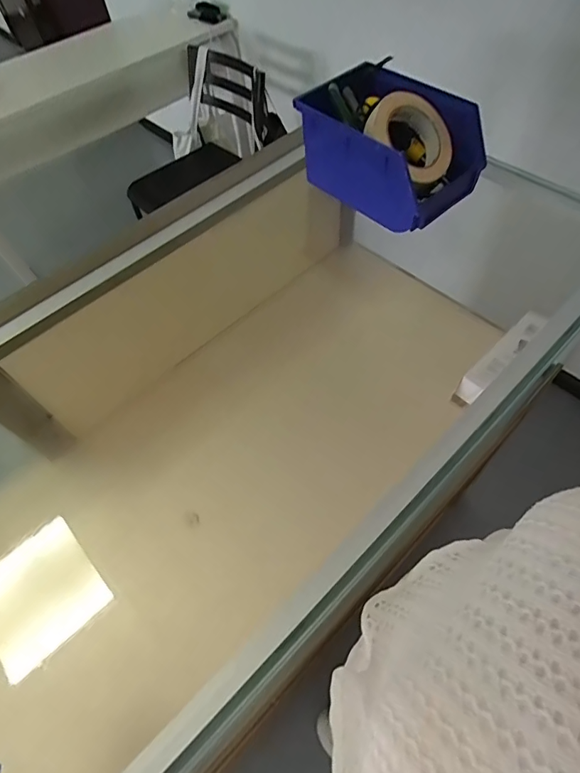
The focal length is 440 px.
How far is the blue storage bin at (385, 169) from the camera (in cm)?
57.2
